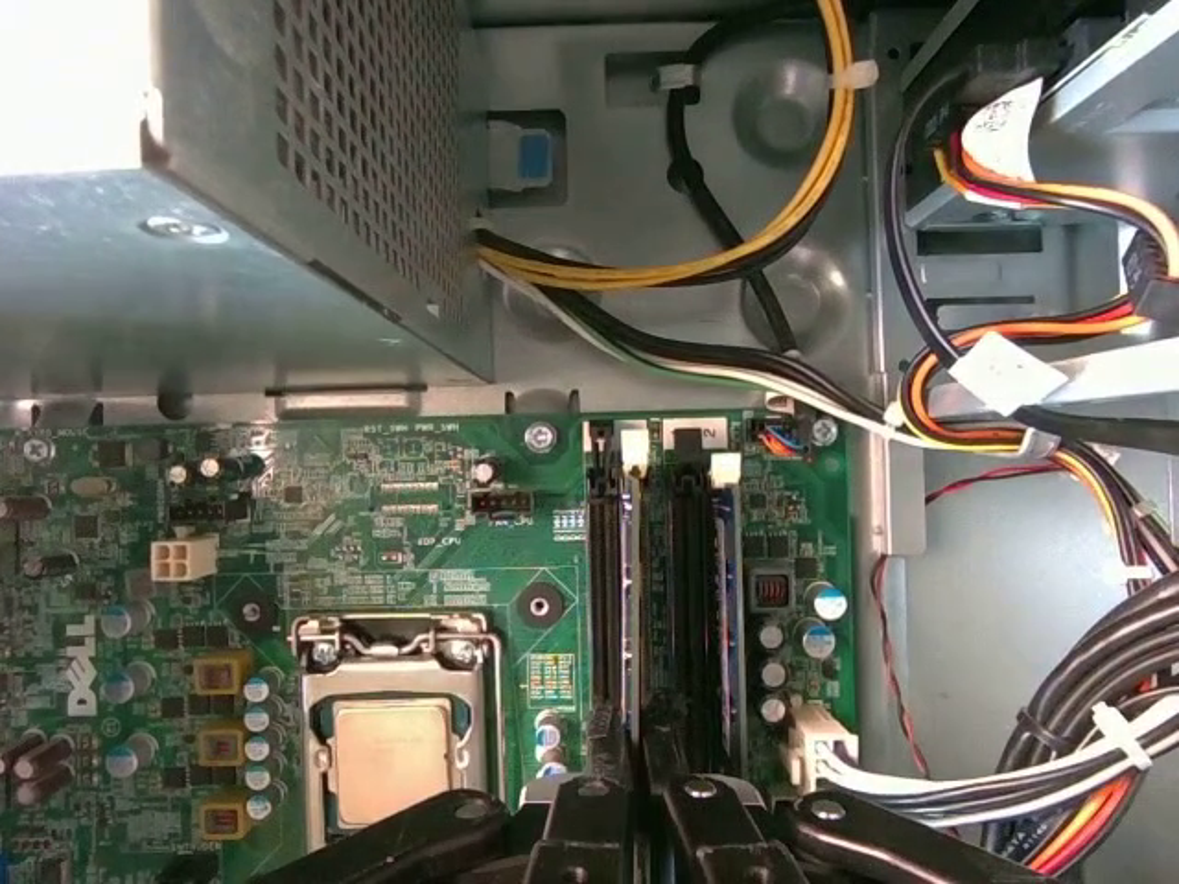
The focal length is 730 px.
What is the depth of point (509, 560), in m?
0.188
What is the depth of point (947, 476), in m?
0.198
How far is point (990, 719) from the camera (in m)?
0.200
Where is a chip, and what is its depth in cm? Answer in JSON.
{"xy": [391, 759], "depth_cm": 18.2}
